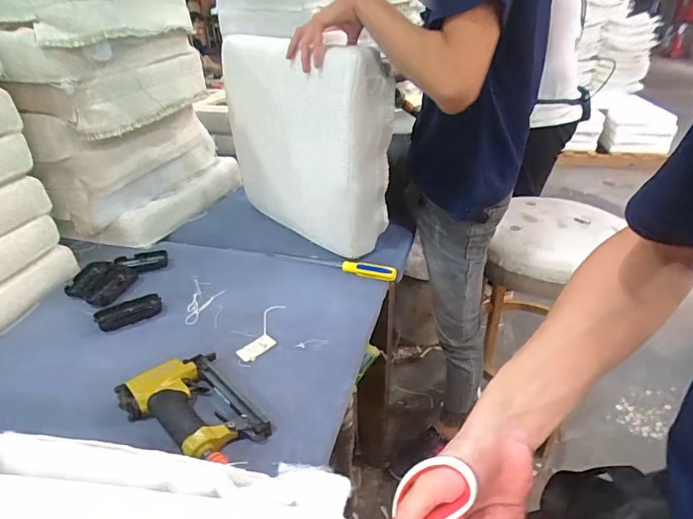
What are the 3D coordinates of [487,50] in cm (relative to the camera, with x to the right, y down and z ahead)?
(19.8, -29.4, 61.0)

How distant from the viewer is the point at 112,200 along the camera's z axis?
101.1 centimetres

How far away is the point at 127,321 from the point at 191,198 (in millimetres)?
478

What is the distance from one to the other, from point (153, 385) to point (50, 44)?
667 mm

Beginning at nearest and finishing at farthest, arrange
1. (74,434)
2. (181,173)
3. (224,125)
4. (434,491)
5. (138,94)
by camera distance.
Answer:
(434,491), (74,434), (138,94), (181,173), (224,125)

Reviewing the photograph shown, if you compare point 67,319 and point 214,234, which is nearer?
point 67,319

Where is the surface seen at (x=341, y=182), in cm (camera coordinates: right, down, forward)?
(-1.1, -15.1, 85.6)

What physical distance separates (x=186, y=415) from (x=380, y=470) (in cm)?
91.1

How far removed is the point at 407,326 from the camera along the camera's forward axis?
182.7 centimetres

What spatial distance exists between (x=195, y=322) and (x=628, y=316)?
676 mm

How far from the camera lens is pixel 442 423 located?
51.97 inches

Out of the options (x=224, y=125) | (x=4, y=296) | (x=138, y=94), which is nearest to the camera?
(x=4, y=296)

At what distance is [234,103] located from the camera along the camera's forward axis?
1.10m

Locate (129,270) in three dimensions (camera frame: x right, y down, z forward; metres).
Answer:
(-0.464, 0.024, 0.931)

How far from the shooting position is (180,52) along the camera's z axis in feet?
3.79

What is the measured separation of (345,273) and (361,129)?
0.988ft

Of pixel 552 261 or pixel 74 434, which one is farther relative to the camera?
pixel 552 261

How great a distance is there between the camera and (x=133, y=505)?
0.42 m

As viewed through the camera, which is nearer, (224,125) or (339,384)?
(339,384)

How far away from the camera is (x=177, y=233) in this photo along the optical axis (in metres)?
1.10

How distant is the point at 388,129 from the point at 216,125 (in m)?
1.15

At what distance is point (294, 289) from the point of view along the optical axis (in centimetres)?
88.2

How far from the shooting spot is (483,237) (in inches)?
38.05
